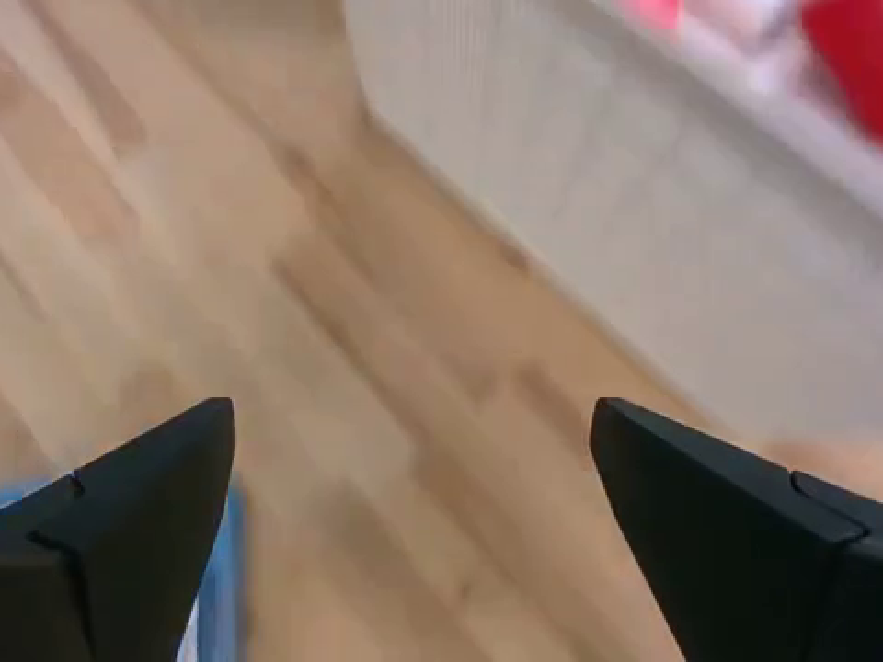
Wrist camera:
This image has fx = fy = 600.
| the red bottle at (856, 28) distance along gripper axis | 0.314 metres |
| left-right and up-down from the gripper axis to the red bottle | Right by 0.288 metres; up by 0.103 metres |
